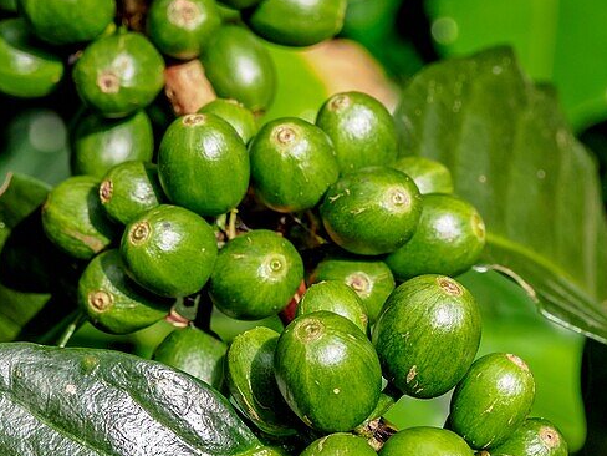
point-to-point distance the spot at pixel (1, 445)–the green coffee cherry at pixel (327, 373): 4.6 cm
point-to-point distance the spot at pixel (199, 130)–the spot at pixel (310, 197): 1.8 cm
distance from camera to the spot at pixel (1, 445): 24.0 cm
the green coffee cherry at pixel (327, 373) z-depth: 22.5 cm
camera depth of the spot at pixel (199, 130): 24.5 cm
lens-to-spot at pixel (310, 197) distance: 25.1 cm
